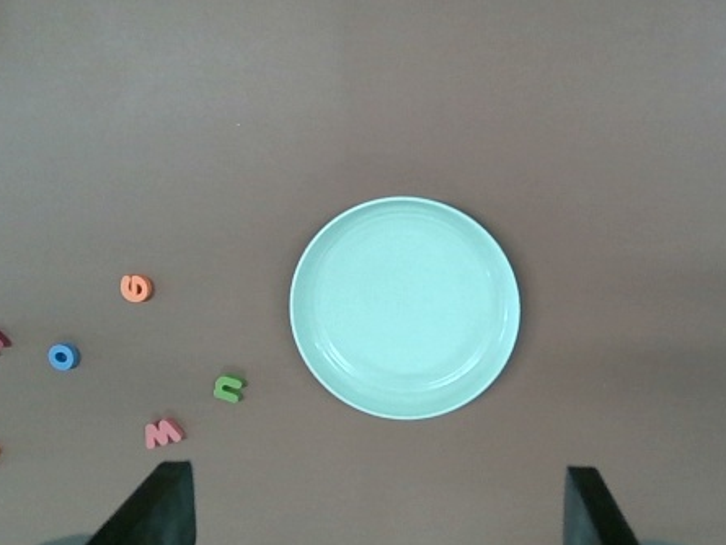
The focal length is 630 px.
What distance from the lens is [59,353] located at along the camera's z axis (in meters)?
0.628

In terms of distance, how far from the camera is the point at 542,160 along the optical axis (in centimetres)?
52.4

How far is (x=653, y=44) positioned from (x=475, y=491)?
43.0 cm

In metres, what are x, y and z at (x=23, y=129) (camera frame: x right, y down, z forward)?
(-0.303, -0.129, 0.591)

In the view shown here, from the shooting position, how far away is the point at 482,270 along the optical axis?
1.787 ft

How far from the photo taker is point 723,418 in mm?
545

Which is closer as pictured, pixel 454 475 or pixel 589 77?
pixel 589 77

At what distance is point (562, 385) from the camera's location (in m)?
0.563

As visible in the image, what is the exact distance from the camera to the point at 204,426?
627mm

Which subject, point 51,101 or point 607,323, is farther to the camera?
point 51,101

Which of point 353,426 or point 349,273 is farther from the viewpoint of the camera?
point 353,426

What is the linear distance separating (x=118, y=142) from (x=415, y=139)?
265 mm

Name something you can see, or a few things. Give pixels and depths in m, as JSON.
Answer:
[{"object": "green plate", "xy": [405, 307], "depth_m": 0.565}]

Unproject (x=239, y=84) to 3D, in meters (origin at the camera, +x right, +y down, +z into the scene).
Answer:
(-0.106, -0.163, 0.551)

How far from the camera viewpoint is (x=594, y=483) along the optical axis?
0.133m

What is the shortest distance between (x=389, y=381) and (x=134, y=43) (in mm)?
371

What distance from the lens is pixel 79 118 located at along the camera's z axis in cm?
58.1

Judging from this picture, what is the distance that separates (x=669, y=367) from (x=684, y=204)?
0.483 ft
